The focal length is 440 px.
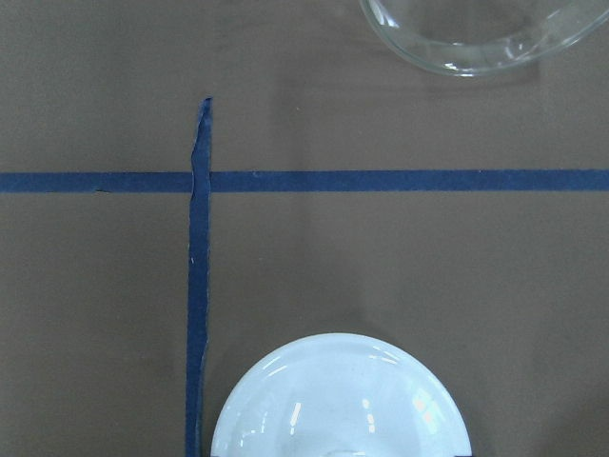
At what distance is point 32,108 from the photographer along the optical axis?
21.1cm

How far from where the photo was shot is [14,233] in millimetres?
208

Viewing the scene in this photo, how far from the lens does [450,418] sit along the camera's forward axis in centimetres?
18.5

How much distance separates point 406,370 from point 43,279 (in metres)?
0.170

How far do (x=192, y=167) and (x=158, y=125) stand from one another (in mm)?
26

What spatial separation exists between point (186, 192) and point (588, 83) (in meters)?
0.190

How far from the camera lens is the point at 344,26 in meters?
0.207

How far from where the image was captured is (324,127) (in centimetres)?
20.4

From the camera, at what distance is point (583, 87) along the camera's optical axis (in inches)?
7.87

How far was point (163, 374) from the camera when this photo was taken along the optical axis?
0.200 meters

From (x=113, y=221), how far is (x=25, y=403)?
9.3 centimetres

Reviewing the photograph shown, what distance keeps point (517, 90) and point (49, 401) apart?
256 mm

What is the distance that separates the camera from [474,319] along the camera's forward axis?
196 millimetres

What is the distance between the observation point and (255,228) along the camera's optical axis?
202mm

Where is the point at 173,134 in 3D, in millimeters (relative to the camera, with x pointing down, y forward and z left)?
(-45, 207, 61)

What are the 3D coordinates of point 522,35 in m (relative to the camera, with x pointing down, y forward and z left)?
(-0.090, 0.202, -0.100)

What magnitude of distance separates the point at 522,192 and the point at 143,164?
17.4 cm

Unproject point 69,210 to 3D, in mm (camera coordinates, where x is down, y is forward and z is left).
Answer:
(-9, 207, 110)
